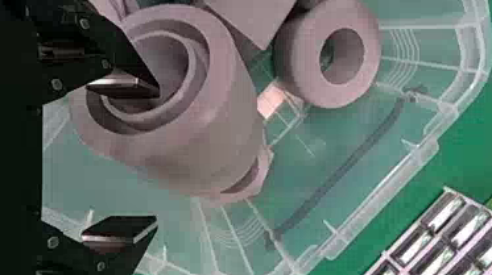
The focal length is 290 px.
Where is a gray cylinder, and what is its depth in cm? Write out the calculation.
Pixel: (189, 141)
Edges: (135, 167), (229, 33)
Span in the image = √((229 − 135)² + (167 − 33)²) = 164 px
Actual span ≈ 9.4 cm
Distance = focal length × actual span ÷ span in the image = 290 × 9.4 ÷ 164 = 16.6 cm
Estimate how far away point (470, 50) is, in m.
0.213
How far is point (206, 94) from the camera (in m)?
0.157
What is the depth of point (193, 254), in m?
0.197
